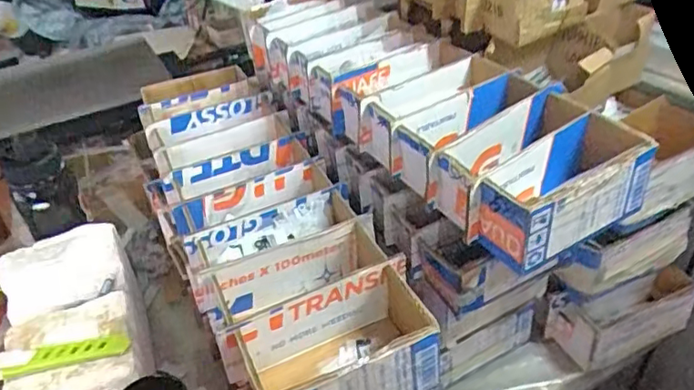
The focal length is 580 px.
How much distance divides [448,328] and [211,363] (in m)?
0.303

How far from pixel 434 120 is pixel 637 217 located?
24.9 cm

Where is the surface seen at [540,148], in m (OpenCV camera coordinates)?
(0.178, -0.043, 0.536)

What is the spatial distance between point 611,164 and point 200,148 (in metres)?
0.501

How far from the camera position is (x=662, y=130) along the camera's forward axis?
702 millimetres

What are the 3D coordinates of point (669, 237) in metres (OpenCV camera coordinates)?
(0.374, 0.049, 0.674)

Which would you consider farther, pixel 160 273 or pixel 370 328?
pixel 160 273

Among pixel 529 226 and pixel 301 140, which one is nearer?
pixel 529 226

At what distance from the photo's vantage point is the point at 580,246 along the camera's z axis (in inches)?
24.52

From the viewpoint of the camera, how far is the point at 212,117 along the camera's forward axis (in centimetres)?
82.3

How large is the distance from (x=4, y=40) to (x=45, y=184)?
6.730 feet

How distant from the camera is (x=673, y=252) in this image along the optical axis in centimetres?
68.9

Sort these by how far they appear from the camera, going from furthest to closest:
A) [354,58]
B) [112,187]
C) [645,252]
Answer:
1. [112,187]
2. [354,58]
3. [645,252]

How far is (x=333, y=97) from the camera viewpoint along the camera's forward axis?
68.0cm

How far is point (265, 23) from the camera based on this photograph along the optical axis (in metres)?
0.869

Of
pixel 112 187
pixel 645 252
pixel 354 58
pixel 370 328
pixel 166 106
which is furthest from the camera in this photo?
pixel 112 187

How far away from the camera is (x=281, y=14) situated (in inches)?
35.40

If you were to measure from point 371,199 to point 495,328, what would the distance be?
21.0 centimetres

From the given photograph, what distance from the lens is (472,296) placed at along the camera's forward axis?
22.25 inches

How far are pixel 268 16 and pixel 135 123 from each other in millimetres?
497

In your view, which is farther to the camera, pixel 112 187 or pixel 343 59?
pixel 112 187

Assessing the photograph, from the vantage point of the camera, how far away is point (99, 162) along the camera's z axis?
4.368 feet

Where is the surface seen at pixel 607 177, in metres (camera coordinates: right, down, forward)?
(0.218, -0.015, 0.488)
